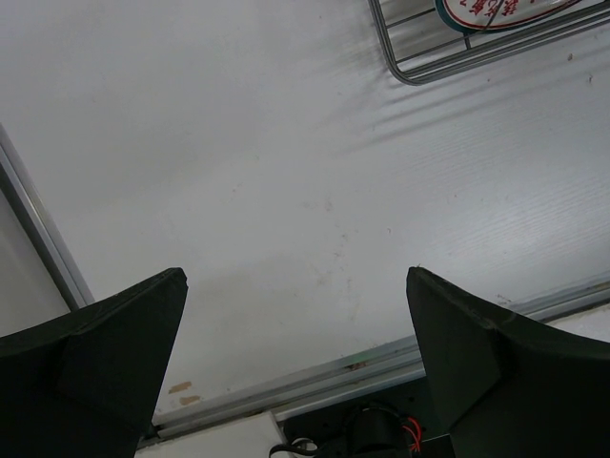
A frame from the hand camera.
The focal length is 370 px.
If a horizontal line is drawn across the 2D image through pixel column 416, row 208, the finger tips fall below it.
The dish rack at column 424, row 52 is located 11 in from the end effector's fingertips.
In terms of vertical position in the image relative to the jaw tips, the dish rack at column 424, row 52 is further up.
